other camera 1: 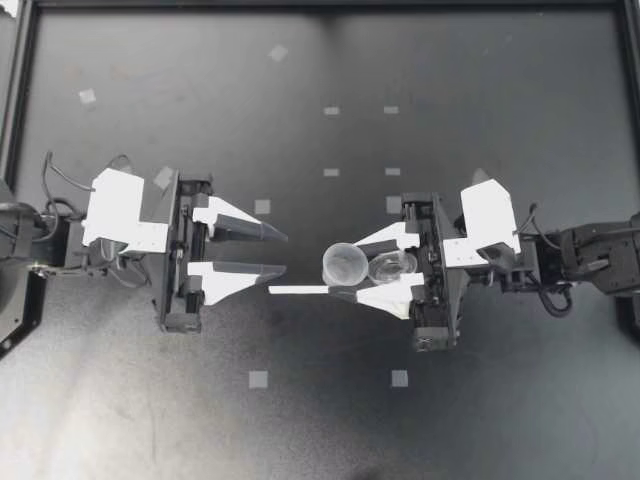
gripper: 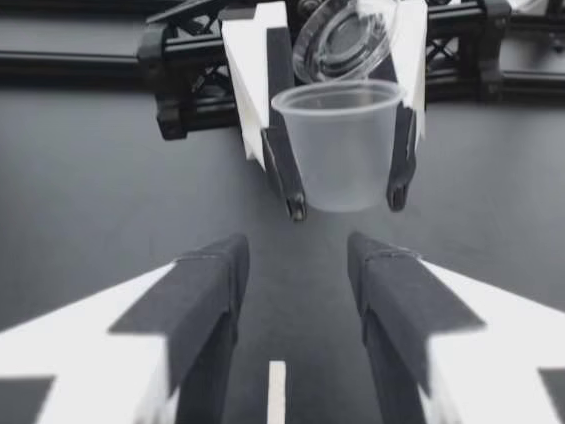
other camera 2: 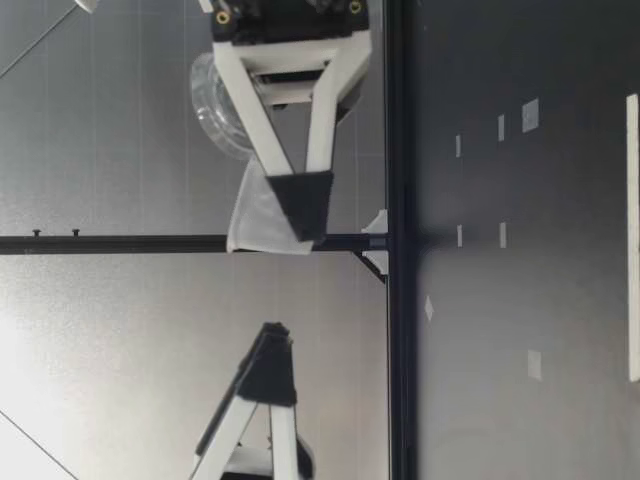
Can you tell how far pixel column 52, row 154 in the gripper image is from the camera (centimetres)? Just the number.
51.8
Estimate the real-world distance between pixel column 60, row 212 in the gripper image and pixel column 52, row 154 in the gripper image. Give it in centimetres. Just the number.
7.9
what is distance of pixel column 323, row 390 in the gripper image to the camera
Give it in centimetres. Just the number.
34.1
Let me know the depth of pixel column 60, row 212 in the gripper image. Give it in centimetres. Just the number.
46.0
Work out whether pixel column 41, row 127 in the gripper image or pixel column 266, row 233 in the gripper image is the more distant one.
pixel column 41, row 127 in the gripper image
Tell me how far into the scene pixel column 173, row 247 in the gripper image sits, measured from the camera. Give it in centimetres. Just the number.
43.1
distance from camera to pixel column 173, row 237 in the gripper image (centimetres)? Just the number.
43.9
